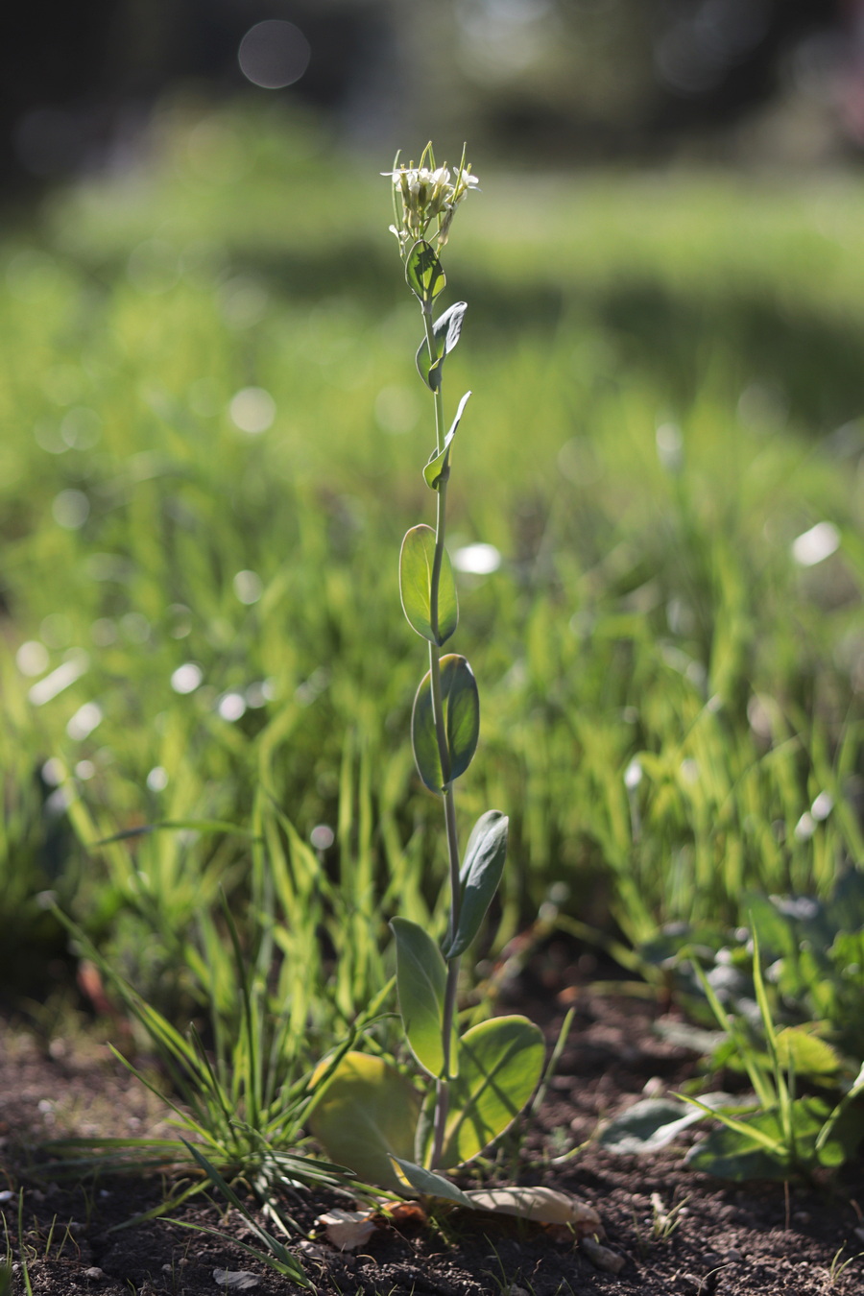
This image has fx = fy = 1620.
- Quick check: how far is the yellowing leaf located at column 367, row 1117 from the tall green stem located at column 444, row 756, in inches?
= 4.5
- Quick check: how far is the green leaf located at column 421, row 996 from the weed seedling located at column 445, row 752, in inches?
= 2.6
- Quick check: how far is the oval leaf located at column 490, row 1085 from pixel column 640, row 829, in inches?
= 6.4
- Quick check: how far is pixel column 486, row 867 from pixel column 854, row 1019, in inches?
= 5.4
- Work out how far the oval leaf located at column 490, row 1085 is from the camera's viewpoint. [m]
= 0.446
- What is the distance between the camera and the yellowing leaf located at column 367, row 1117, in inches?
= 17.9
